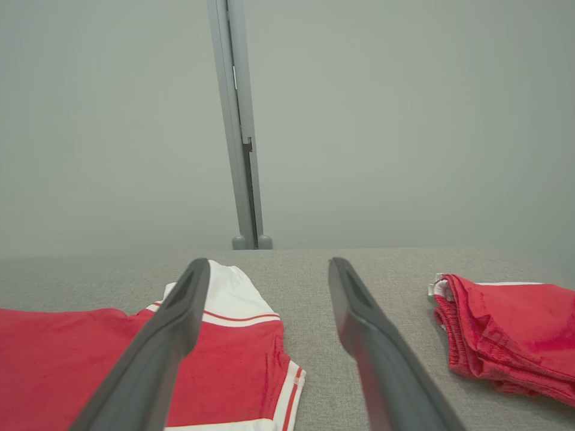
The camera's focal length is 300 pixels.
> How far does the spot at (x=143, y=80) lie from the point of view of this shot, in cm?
It's roughly 68.1 cm from the lens.
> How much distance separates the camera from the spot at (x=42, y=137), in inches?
Close to 29.0 in.
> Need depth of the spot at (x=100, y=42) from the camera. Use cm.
Around 65.2 cm.
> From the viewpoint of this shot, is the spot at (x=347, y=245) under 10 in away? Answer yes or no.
no
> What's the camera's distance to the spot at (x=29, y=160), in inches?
That's 29.9 in.
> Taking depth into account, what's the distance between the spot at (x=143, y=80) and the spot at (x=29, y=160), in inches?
Straight line: 16.3 in.
